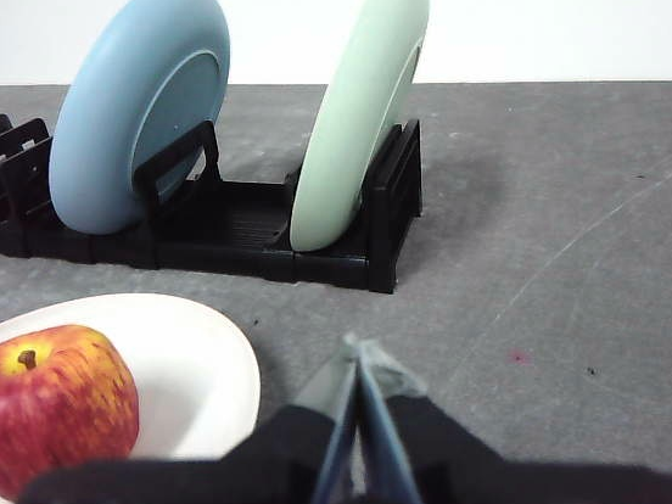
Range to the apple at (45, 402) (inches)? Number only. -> 8.6
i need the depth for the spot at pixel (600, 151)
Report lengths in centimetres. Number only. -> 50.9
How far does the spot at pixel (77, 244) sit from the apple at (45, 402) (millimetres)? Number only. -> 228
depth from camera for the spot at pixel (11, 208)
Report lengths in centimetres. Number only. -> 42.9
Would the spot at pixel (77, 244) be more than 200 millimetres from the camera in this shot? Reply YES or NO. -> YES
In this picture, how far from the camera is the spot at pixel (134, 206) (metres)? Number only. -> 0.396
